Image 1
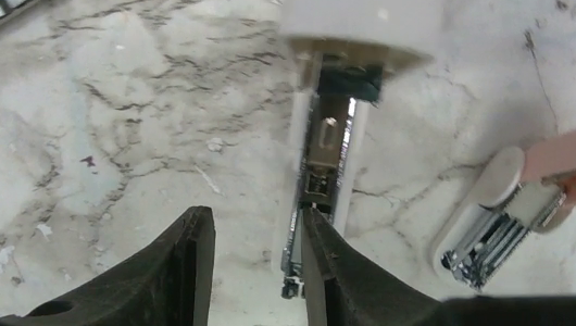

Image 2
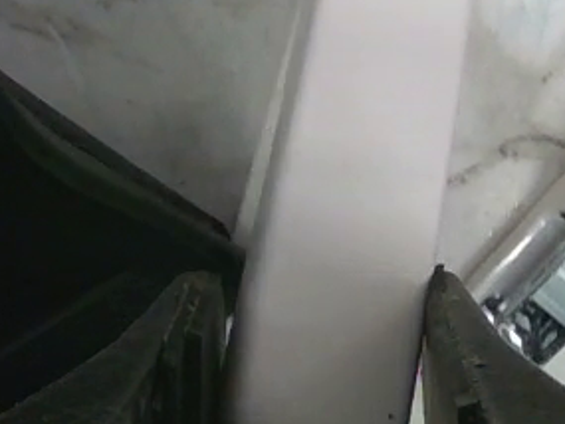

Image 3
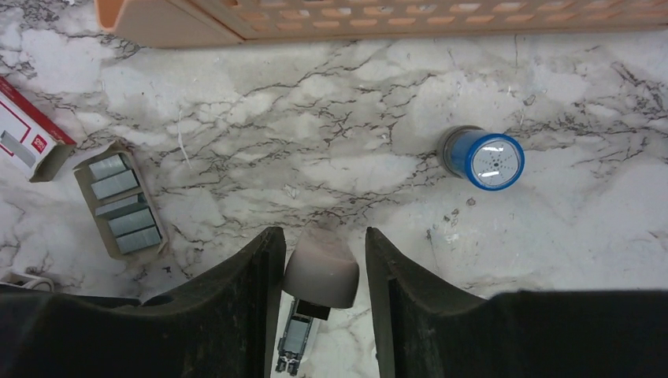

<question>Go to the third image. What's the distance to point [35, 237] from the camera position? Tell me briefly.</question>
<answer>Looks like 26.0 centimetres.</answer>
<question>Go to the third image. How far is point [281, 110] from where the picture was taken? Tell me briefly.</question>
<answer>About 22.5 centimetres.</answer>
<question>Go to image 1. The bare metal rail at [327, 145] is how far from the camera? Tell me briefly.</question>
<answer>Approximately 16.6 centimetres.</answer>
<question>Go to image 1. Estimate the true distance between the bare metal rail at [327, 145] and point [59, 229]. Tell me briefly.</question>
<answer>They're about 14.8 centimetres apart.</answer>
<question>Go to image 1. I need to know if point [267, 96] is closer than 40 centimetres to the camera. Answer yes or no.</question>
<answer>Yes.</answer>
